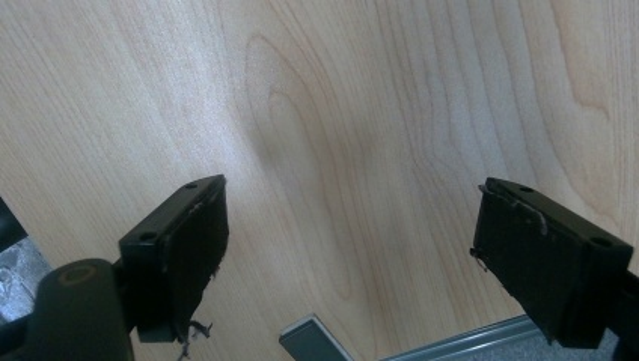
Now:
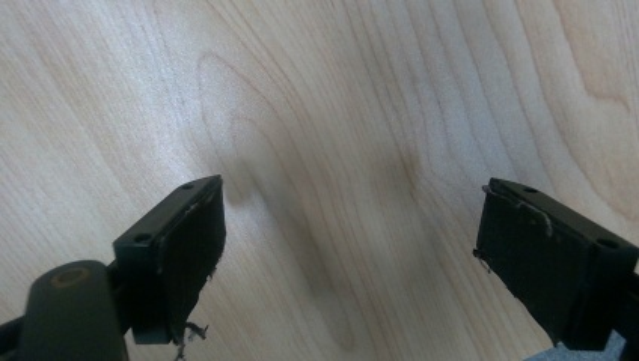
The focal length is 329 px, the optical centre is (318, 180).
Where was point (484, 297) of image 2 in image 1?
[466, 266]
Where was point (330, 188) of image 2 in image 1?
[346, 159]
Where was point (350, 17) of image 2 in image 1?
[379, 15]
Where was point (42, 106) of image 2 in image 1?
[115, 66]
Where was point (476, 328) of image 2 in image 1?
[456, 293]
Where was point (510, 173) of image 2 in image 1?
[500, 163]
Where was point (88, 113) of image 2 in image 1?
[151, 75]
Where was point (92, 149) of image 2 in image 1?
[152, 106]
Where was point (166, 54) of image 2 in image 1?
[221, 32]
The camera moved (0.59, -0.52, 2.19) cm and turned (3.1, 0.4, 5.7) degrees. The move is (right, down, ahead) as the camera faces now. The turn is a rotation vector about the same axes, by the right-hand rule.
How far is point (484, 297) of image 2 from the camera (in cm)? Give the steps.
In image 1: (466, 266)
Lens distortion: small
Without the rotation = (466, 266) rotated by (-3.1, -0.4, -5.7) degrees = (474, 270)
Disparity in y = 270 - 297 = -27 px
Pixels from centre = 270 - 180 = 90 px
Depth = (focal length × move down - pixels from centre × move ahead) / disparity = (329 × (-0.52) - 90 × 2.19) / (-27) = (-171.08 - 197.1) / (-27) = -368.18 / (-27) = 13.6 cm
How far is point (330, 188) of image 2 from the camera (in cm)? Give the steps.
In image 1: (346, 159)
Lens distortion: small
Without the rotation = (346, 159) rotated by (-3.1, -0.4, -5.7) degrees = (342, 174)
Disparity in y = 174 - 188 = -14 px
Pixels from centre = 174 - 180 = -6 px
Depth = (focal length × move down - pixels from centre × move ahead) / disparity = (329 × (-0.52) - (-6) × 2.19) / (-14) = (-171.08 - (-13.14)) / (-14) = -157.94 / (-14) = 11.3 cm
